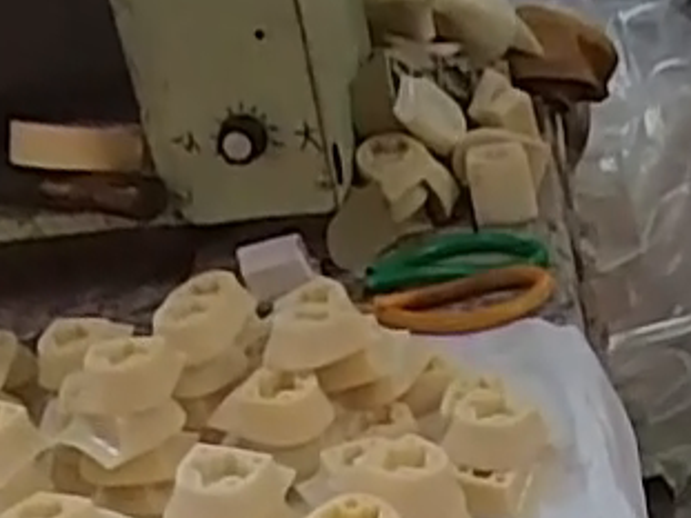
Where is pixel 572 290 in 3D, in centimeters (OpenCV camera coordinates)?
(12.2, 1.7, 66.8)

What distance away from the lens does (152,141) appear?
721 mm

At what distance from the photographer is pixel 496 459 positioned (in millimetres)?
500

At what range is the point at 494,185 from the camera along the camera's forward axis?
751 mm

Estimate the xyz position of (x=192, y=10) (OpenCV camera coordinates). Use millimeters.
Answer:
(-80, -130, 668)

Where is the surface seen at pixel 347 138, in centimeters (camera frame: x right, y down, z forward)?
(0.2, -7.1, 74.2)

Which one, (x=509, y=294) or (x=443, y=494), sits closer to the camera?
(x=443, y=494)

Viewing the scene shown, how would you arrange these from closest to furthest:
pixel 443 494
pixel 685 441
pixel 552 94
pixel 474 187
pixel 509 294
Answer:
pixel 443 494, pixel 509 294, pixel 474 187, pixel 552 94, pixel 685 441

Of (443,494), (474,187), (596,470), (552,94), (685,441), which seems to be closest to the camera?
(443,494)

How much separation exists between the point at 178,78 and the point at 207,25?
0.04m

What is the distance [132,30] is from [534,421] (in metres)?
0.32

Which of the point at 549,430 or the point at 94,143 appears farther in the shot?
the point at 94,143

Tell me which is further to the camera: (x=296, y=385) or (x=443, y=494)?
(x=296, y=385)

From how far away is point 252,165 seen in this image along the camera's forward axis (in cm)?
69.1

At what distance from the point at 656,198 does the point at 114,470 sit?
2.702 ft

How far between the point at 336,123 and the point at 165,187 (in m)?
0.10

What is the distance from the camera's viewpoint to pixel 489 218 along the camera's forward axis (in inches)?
29.20

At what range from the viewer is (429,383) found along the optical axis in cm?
57.8

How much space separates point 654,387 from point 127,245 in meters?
0.61

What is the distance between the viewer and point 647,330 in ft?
3.82

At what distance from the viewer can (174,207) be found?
72.0cm

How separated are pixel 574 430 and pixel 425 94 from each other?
302 millimetres

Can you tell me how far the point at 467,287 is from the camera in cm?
68.1
